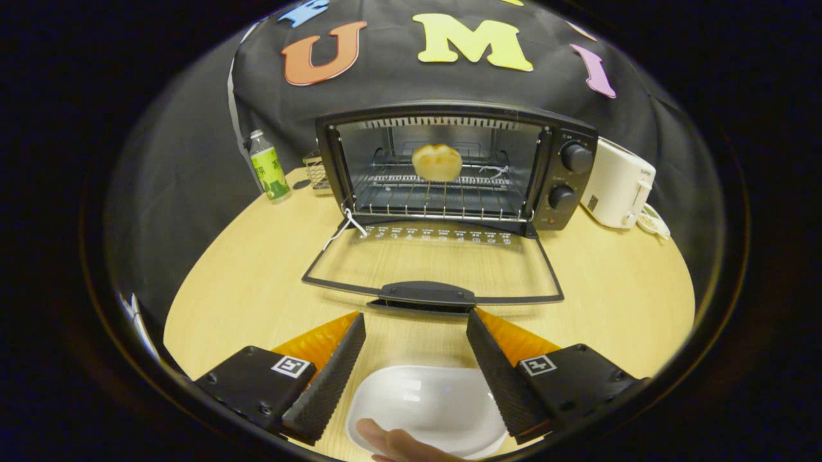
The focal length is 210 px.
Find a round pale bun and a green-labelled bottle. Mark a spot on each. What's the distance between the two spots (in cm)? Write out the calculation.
Round pale bun: pixel (437, 162), depth ≈ 25.5 cm
Green-labelled bottle: pixel (269, 167), depth ≈ 35.7 cm
Gap in the image plane ≈ 36.0 cm
Depth gap = 35.7 − 25.5 = 10.2 cm
Total distance = √(gap in the image plane² + depth gap²) = √(36.0² + 10.2²) = 37.4 cm
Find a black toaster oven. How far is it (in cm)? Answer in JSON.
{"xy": [564, 173], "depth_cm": 18.2}
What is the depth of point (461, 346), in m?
0.163
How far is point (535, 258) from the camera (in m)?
0.241
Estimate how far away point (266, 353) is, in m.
0.064
